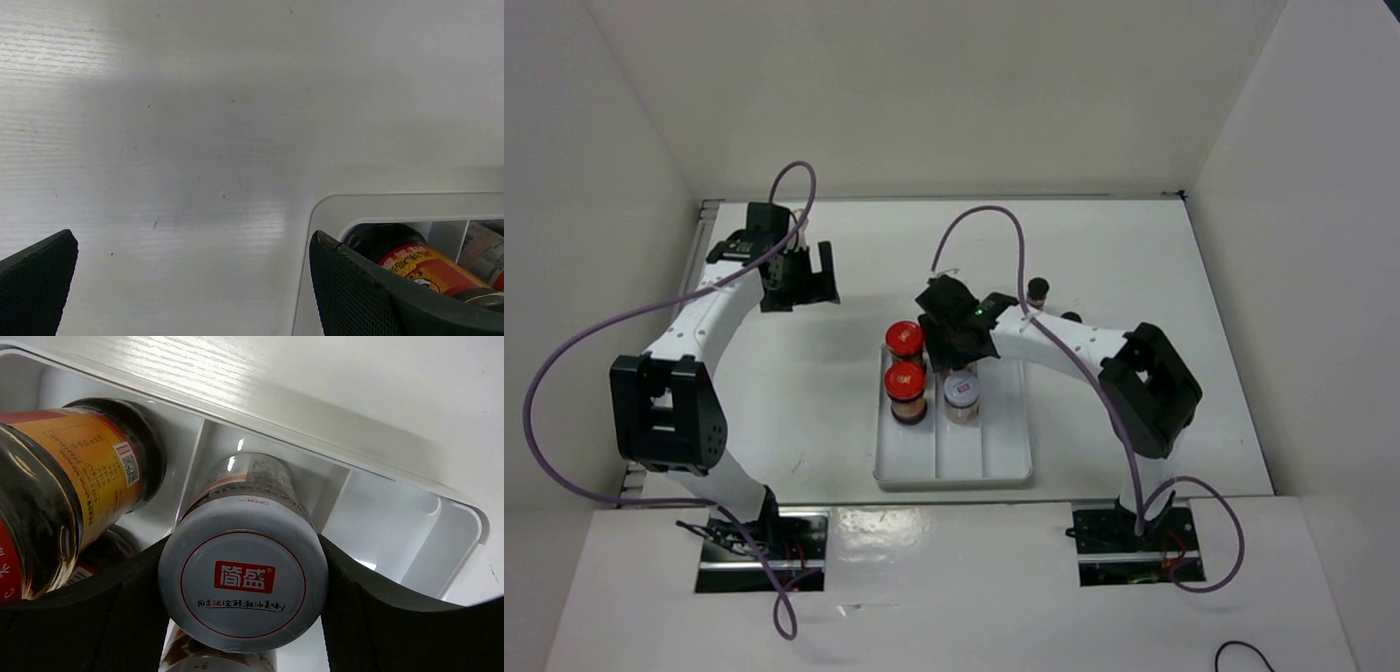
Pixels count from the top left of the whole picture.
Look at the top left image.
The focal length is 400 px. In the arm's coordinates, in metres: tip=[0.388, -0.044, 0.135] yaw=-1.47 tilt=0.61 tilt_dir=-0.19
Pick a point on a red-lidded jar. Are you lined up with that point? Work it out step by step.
Red-lidded jar: at (412, 259)
Where the gripper would land if it went straight down: (161, 162)
Offset right in the picture ≈ 0.154 m
Offset up in the picture ≈ -0.057 m
Picture right, in the arm's axes = (cos(yaw), sin(yaw)) = (cos(-1.47), sin(-1.47)) = (0.101, -0.995)
Picture up, in the arm's axes = (-sin(yaw), cos(yaw)) = (0.995, 0.101)
Move = offset right × picture right + offset up × picture up = 0.154 × (0.101, -0.995) + (-0.057) × (0.995, 0.101) = (-0.041, -0.159) m
Goal = tip + move = (0.388, -0.044) + (-0.041, -0.159) = (0.347, -0.203) m
Distance to move = √((-0.041)² + (-0.159)²) = 0.164 m
Lined up (within 0.02 m)? 0.164 ≥ 0.02, so no
